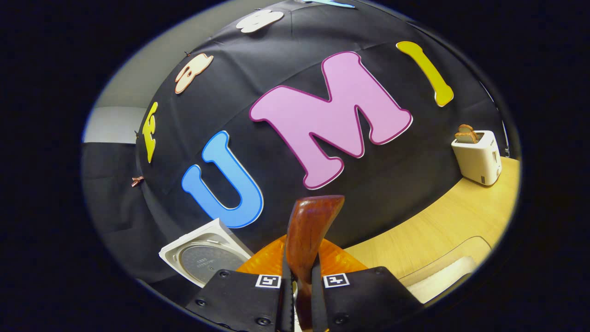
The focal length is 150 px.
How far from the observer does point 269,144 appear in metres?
0.37

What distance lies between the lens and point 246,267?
0.247 feet

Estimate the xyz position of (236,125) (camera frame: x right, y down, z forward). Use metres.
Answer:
(-0.167, -0.142, 0.364)

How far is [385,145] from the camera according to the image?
13.24 inches

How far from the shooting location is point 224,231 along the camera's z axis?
22.4 centimetres

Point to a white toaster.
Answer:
(477,156)

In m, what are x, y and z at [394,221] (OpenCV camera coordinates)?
(0.360, 0.212, 0.421)

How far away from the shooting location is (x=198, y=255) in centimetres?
20.2

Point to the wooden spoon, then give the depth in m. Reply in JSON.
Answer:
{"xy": [306, 235], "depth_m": 0.080}

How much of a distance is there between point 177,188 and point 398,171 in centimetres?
79.6

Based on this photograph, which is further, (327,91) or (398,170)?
(398,170)

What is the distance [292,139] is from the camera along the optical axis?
0.36 metres

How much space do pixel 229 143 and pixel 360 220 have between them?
48.1 centimetres

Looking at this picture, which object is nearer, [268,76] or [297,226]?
[297,226]

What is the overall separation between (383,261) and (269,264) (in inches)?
19.03

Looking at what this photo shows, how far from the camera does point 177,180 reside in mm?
438

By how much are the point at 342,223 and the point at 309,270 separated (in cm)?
39.0

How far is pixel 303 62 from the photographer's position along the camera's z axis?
29.4 centimetres

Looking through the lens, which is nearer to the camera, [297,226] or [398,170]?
[297,226]

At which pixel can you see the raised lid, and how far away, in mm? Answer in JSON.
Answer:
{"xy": [203, 260], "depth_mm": 205}
